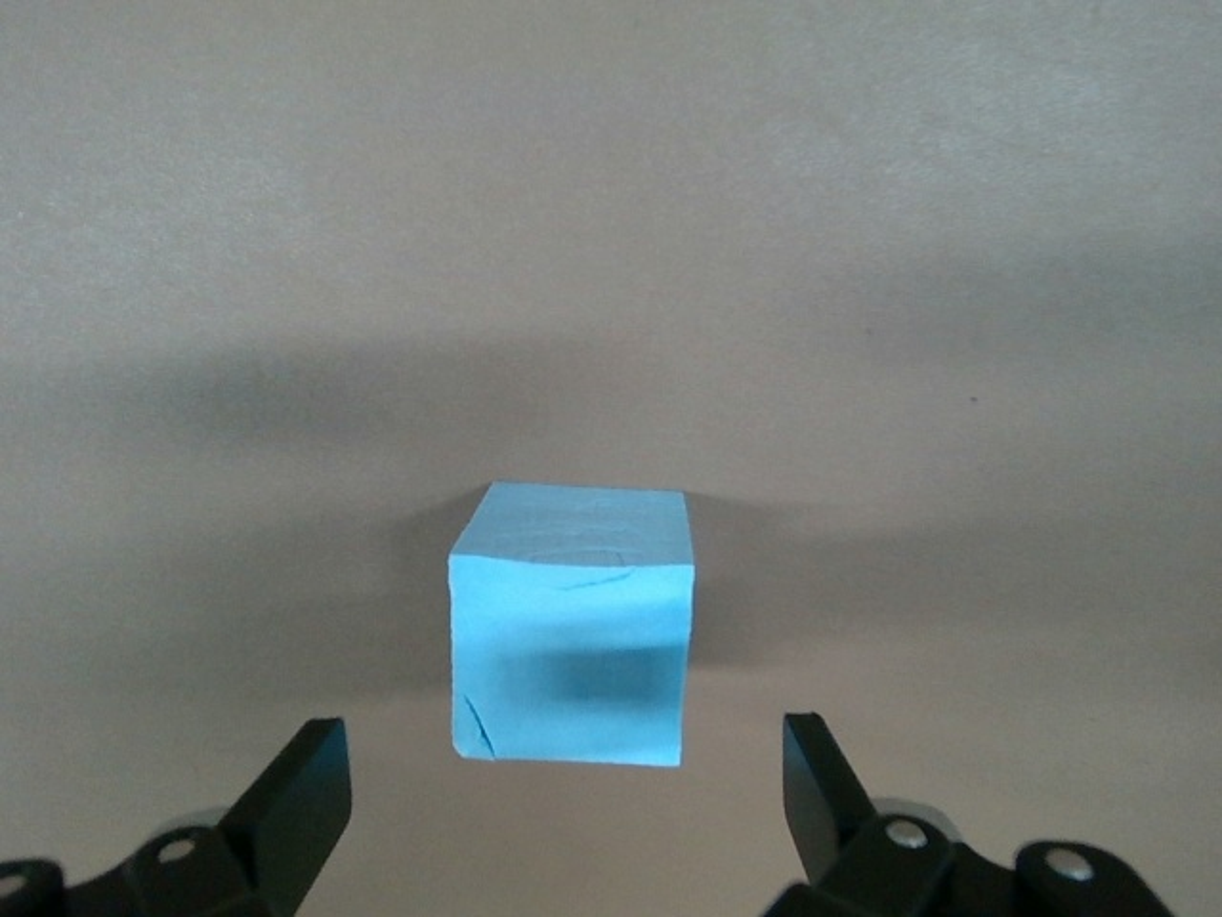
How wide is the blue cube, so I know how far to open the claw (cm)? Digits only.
5.8

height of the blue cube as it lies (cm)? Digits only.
5.8

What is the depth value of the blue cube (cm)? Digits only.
18.0

